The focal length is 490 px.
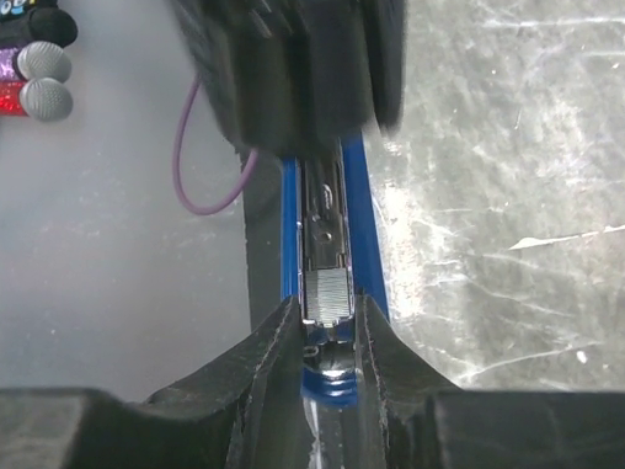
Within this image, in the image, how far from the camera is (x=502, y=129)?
0.378 metres

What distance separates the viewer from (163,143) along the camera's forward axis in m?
0.518

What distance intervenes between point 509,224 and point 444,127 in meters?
0.100

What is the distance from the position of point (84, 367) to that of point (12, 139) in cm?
32.0

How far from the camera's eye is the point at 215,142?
0.489 meters

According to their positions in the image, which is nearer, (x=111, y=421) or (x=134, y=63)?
(x=111, y=421)

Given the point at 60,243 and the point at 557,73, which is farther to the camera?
the point at 60,243

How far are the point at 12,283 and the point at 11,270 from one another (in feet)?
0.055

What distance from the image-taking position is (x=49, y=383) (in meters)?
0.506

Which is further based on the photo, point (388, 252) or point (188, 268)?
point (188, 268)

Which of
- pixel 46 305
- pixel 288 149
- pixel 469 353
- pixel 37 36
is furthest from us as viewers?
pixel 37 36

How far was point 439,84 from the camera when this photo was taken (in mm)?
410

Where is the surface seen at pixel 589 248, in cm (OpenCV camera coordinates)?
(19.8, 1.0, 33.0)

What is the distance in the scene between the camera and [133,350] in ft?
1.547

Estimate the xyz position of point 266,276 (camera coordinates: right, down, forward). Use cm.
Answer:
(-4.0, 3.7, 42.8)

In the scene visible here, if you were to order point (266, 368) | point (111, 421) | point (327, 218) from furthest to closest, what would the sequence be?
point (327, 218), point (266, 368), point (111, 421)

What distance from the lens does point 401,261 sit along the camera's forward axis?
15.18 inches

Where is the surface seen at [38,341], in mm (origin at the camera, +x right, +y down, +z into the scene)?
(-290, 114, 527)

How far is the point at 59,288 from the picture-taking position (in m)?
0.533

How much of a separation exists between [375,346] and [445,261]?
0.285 m

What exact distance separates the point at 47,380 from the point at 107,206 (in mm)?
190

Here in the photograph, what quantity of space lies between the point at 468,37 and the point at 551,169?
140 mm

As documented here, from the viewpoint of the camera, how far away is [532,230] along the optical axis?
0.350 metres
